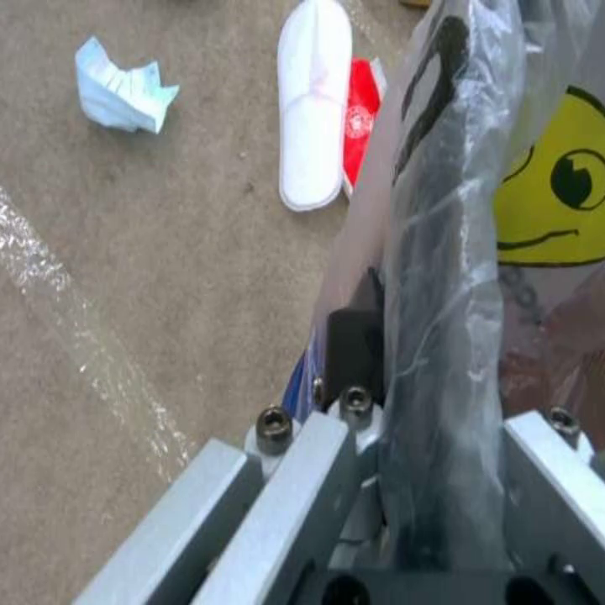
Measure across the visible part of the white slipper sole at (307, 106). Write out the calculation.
Real span ≈ 9.5 cm
Edge pixels: (279, 106), (346, 106)
Span in pixels = 346 - 279 = 67 px
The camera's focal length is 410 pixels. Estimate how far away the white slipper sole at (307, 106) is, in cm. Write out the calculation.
Distance = focal length * real span / span in pixels = 410 * 9.5 / 67 = 58.1 cm
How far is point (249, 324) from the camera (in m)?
0.488
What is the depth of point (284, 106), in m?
0.578
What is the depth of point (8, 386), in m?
0.403
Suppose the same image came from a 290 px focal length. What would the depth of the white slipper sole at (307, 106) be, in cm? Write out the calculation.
Distance = focal length * real span / span in pixels = 290 * 9.5 / 67 = 41.1 cm
